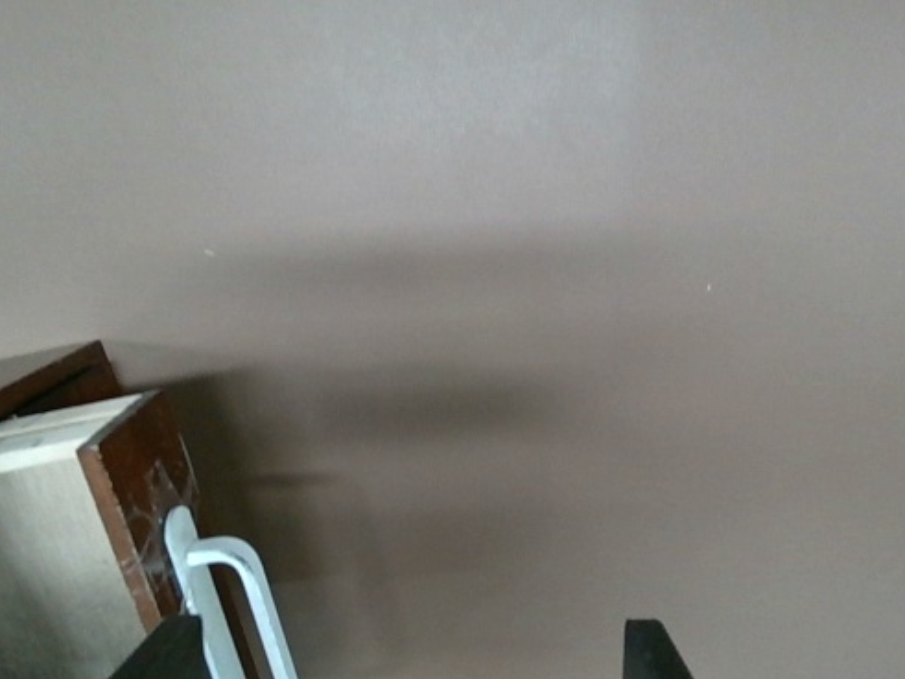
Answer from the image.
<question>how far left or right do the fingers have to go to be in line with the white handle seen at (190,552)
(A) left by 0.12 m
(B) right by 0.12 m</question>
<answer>(A)</answer>
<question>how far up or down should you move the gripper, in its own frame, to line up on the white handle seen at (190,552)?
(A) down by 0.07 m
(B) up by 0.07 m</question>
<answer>(A)</answer>
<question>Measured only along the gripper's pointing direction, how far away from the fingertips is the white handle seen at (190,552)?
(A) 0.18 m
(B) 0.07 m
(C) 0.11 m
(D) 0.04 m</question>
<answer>(A)</answer>
